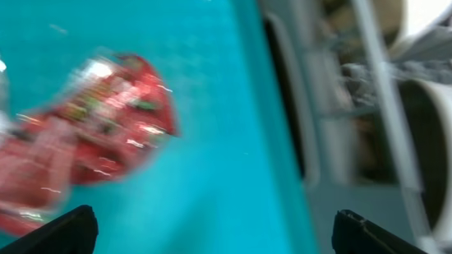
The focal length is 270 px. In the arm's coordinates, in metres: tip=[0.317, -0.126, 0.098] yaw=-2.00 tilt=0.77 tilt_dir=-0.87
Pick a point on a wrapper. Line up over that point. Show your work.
Wrapper: pixel (84, 133)
Going straight down, the gripper lands at: (158, 203)
Offset right in the picture ~ -0.050 m
Offset up in the picture ~ 0.039 m
Picture right, in the arm's axes = (cos(yaw), sin(yaw)) = (cos(-2.00), sin(-2.00)) = (-0.416, -0.909)
Picture up, in the arm's axes = (-sin(yaw), cos(yaw)) = (0.909, -0.416)
Move = offset right * picture right + offset up * picture up = -0.050 * (-0.416, -0.909) + 0.039 * (0.909, -0.416) = (0.056, 0.029) m
New position = tip + move = (0.317, -0.126) + (0.056, 0.029) = (0.373, -0.097) m
Length of the move = sqrt(0.056**2 + 0.029**2) = 0.063 m
Already lined up (within 0.02 m)? 0.063 >= 0.02, so no
